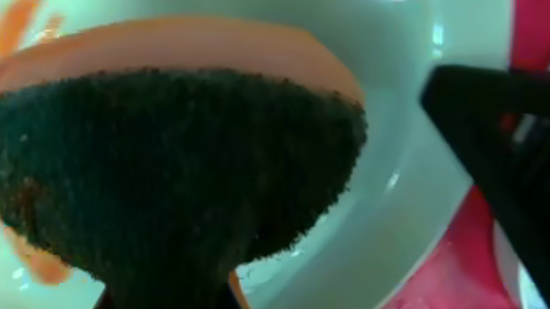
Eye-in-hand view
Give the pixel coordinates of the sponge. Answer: (163, 156)
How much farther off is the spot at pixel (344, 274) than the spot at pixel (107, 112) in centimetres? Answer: 13.9
